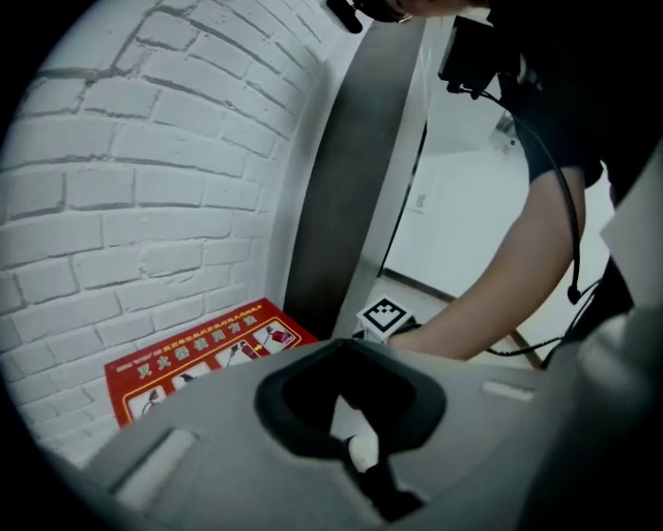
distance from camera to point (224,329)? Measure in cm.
Around 29.6 centimeters.
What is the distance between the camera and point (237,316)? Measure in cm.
Around 34.3 centimeters.
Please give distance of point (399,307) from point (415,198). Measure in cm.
Around 295.9 centimeters.
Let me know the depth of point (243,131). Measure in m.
Around 0.222 meters.
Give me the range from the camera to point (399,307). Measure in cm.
Around 22.3 centimeters.
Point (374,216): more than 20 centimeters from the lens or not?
Yes.
